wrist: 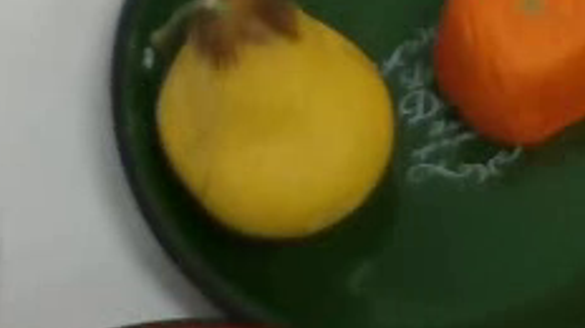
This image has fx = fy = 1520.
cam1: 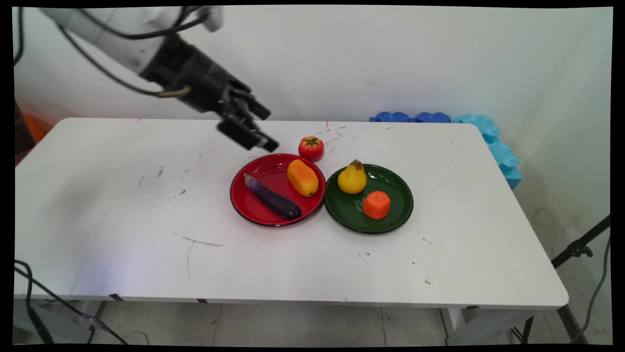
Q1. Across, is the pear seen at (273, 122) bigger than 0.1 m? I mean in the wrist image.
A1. No.

